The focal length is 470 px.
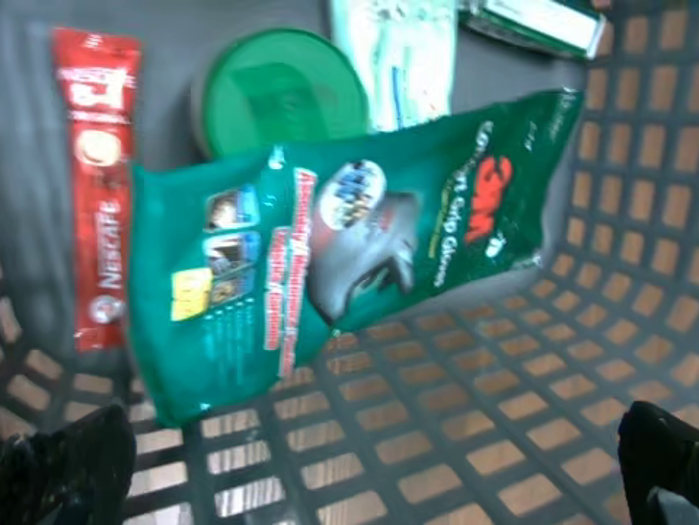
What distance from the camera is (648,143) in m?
0.29

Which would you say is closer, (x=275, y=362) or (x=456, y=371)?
(x=275, y=362)

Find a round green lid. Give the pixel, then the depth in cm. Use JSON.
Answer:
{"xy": [275, 95], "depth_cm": 18.4}

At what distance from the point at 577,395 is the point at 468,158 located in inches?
5.59

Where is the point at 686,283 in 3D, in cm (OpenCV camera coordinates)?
(21.1, 1.3, 28.1)

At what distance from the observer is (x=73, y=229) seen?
24.6cm

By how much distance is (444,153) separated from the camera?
0.772 ft

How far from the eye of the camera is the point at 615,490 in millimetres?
191

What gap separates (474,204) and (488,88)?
8.2 centimetres

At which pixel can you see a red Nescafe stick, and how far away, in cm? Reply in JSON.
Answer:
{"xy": [98, 190], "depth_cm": 23.7}

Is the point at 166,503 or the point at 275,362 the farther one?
the point at 275,362

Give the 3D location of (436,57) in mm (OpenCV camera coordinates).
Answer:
(50, -118, 268)

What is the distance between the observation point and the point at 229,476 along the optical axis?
0.657 ft

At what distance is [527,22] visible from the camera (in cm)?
26.7

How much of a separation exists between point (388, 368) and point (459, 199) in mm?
109

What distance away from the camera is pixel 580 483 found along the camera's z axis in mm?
194

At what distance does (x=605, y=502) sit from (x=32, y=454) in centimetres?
20.2

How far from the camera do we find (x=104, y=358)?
0.26 metres

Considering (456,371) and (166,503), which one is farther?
(456,371)

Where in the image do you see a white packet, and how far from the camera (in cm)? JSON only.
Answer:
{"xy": [401, 59], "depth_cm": 26.1}
